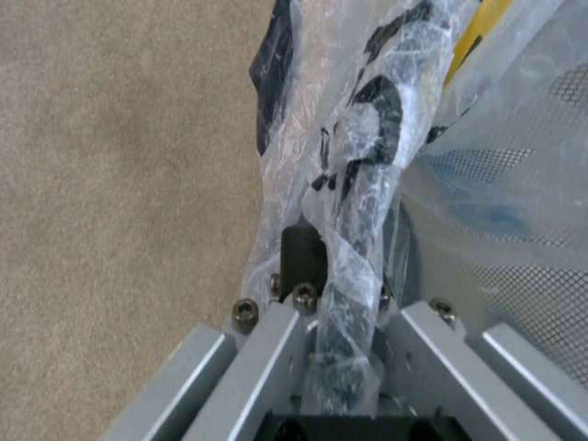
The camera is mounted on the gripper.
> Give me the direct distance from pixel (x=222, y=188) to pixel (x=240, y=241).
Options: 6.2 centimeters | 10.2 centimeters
6.2 centimeters
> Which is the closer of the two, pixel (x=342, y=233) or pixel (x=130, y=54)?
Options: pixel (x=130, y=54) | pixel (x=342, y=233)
pixel (x=342, y=233)
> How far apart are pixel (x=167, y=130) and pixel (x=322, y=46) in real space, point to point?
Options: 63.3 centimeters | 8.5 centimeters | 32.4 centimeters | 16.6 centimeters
32.4 centimeters
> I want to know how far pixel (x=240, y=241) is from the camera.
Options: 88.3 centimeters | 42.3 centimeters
42.3 centimeters
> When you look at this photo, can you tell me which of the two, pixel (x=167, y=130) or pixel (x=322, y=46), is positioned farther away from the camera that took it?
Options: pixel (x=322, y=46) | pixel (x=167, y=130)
pixel (x=167, y=130)
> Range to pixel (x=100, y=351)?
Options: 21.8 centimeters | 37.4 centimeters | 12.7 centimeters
37.4 centimeters
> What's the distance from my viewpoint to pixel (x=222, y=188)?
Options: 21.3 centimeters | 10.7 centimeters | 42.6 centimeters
42.6 centimeters
